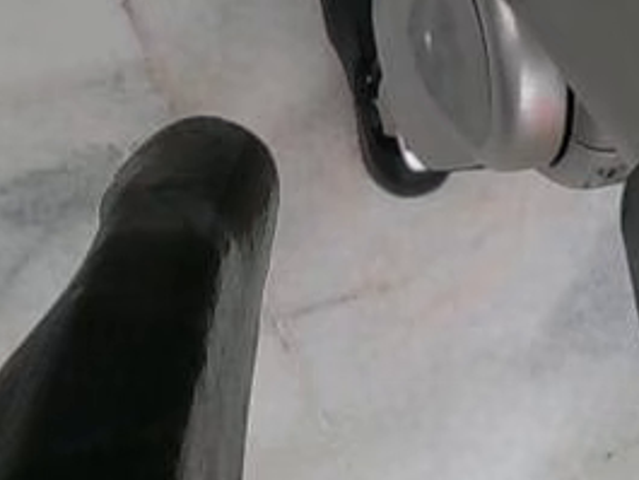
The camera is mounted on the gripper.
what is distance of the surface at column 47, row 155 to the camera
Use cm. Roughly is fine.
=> 57 cm
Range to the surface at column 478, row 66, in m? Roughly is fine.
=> 0.23 m
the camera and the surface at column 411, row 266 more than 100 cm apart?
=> no
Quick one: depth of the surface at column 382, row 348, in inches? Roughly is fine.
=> 24 in
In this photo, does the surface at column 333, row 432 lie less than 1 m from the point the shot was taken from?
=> yes
